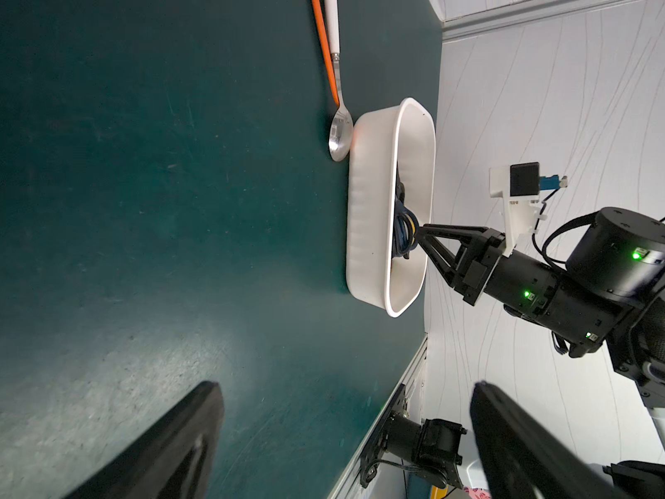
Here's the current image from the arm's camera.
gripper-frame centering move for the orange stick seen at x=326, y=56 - 0.020m left and 0.115m up
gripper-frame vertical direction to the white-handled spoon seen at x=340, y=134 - up
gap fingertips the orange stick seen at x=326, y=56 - 0.274m
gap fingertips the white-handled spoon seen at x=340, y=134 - 0.252m
